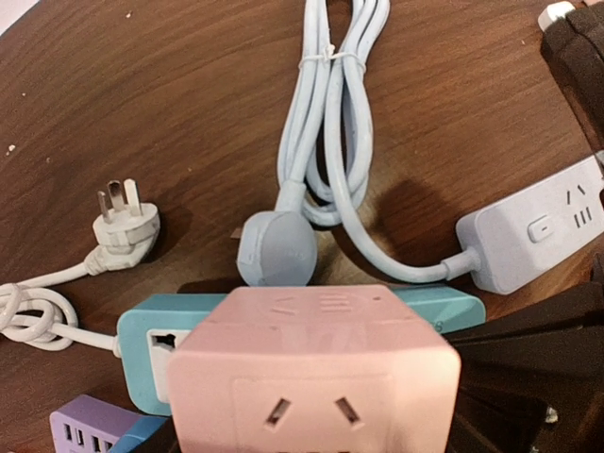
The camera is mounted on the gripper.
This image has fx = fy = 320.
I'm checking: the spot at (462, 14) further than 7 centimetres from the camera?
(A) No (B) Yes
B
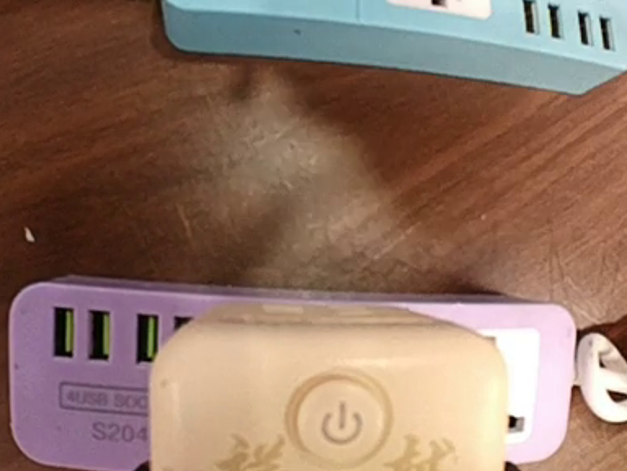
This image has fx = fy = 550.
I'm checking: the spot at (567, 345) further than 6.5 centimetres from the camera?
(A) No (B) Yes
B
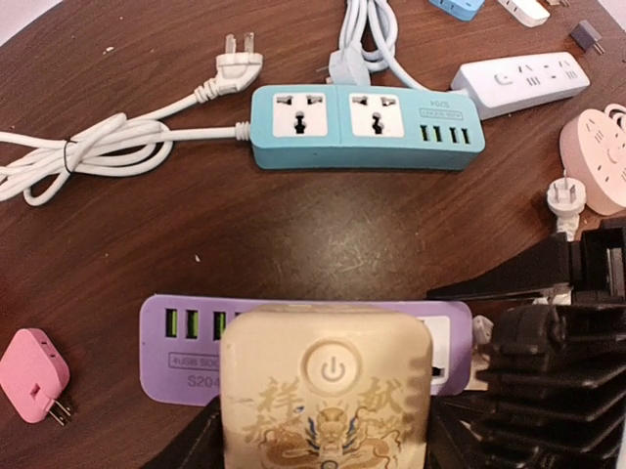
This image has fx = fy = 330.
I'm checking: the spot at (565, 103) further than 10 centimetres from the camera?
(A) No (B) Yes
B
